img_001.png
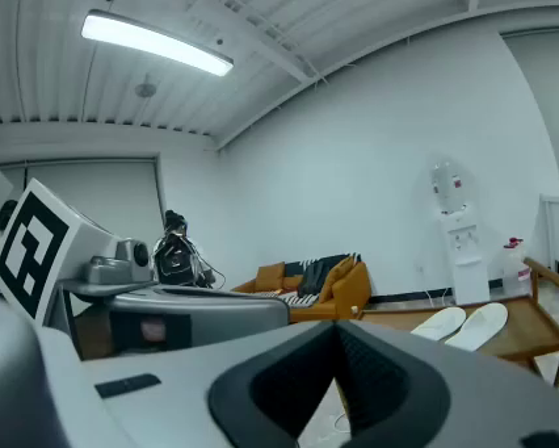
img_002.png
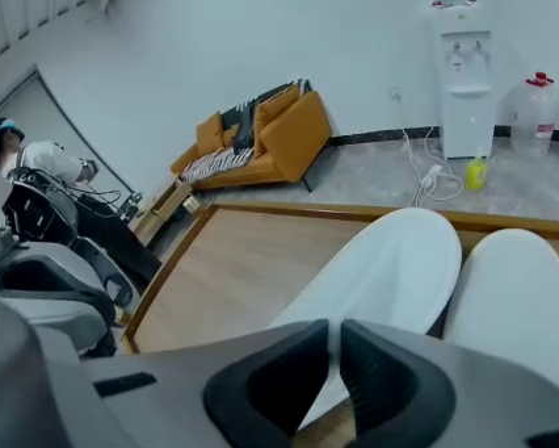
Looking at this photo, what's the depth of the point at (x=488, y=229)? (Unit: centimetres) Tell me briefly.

Close to 10.6 cm.

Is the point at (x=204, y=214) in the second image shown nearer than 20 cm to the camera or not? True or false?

false

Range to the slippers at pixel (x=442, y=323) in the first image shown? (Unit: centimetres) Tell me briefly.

Approximately 42.4 cm.

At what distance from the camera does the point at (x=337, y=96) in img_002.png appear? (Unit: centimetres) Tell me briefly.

127.1 cm.

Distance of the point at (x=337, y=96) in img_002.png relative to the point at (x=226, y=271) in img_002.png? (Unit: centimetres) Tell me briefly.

They're about 150.4 cm apart.

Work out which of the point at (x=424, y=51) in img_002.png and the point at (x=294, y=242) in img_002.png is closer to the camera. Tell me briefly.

The point at (x=294, y=242) in img_002.png is closest.

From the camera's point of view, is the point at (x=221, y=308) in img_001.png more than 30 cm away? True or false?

false

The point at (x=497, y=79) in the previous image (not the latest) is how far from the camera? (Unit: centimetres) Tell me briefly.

Looks like 80.2 cm.

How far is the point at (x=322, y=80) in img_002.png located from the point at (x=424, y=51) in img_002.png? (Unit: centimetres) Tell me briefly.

Approximately 72.5 cm.

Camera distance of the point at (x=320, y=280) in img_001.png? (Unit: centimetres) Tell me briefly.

It's roughly 196.9 cm from the lens.

